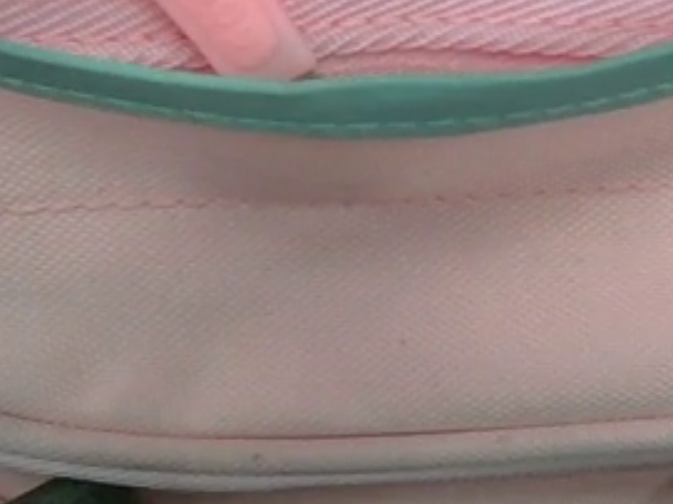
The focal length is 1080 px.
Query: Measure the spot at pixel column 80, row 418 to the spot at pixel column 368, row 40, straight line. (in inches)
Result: approx 2.2 in
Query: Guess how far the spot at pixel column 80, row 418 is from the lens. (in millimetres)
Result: 129 mm.
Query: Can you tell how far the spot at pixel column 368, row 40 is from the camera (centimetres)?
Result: Roughly 11.6 cm from the viewpoint.
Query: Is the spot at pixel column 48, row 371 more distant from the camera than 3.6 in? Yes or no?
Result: Yes
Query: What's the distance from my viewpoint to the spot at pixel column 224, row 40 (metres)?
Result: Depth: 0.113 m.
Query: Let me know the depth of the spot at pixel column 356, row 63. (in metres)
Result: The spot at pixel column 356, row 63 sits about 0.117 m away.
